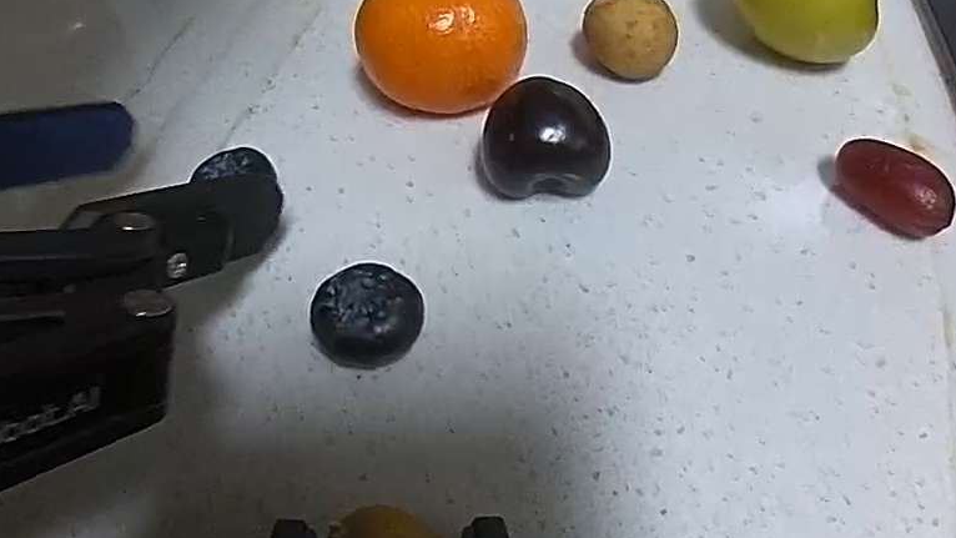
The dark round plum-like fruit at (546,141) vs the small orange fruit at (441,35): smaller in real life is the dark round plum-like fruit.
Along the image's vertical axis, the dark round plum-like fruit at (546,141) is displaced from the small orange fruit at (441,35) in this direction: down.
